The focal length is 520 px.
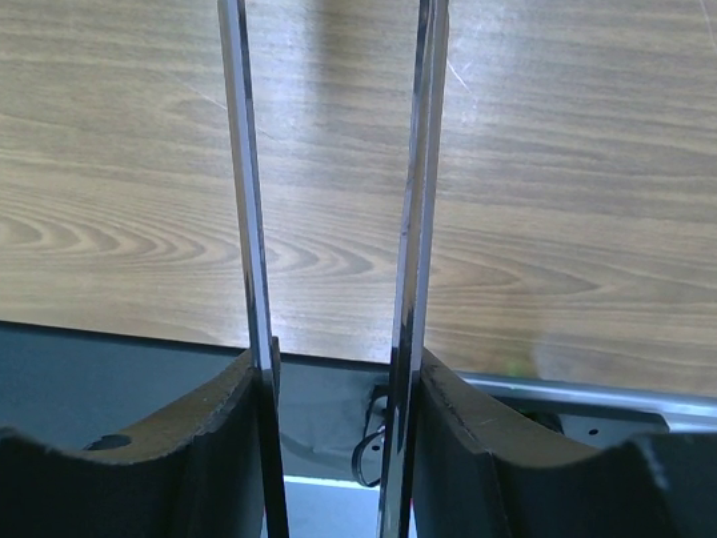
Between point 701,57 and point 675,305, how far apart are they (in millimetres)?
139

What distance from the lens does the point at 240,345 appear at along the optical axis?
0.32 m

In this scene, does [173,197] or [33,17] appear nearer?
[33,17]

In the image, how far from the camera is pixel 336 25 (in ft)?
0.70

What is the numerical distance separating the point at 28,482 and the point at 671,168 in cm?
28.1

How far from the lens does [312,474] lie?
385mm

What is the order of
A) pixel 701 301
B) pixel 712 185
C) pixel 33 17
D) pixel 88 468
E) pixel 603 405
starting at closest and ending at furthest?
1. pixel 88 468
2. pixel 33 17
3. pixel 712 185
4. pixel 701 301
5. pixel 603 405

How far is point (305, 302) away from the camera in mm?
301

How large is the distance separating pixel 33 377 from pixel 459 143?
30.6cm

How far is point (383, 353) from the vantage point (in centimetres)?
32.4

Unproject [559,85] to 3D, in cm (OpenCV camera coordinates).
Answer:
(8.5, -7.8, 22.8)

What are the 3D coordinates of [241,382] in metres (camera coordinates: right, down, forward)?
(-0.024, 0.023, 0.106)

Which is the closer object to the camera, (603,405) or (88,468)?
(88,468)

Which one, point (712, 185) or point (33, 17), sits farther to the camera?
point (712, 185)

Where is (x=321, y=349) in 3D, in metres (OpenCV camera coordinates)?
(-0.023, 0.050, 0.323)

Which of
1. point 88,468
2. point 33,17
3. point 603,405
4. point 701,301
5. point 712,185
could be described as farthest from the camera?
point 603,405

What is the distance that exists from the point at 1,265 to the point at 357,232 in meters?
0.20

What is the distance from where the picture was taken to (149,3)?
0.683 feet

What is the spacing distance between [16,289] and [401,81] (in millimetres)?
248

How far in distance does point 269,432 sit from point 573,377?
27.4 centimetres

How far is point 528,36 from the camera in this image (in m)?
0.22

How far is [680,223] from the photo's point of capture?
0.879 feet

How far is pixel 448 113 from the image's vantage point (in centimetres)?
23.4
